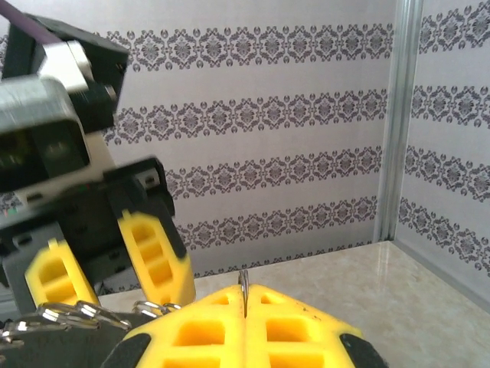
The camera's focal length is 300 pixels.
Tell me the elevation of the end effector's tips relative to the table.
roughly 344 millimetres
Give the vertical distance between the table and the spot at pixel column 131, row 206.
roughly 349 millimetres
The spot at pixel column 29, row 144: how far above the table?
roughly 389 millimetres
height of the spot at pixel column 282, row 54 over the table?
roughly 455 millimetres
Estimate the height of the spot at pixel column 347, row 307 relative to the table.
roughly 0 millimetres
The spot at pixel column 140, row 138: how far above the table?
roughly 309 millimetres
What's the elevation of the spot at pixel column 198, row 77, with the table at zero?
roughly 420 millimetres
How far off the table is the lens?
roughly 408 millimetres
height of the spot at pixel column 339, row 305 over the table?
roughly 0 millimetres
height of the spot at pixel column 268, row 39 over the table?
roughly 485 millimetres
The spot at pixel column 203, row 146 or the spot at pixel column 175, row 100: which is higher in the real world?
the spot at pixel column 175, row 100
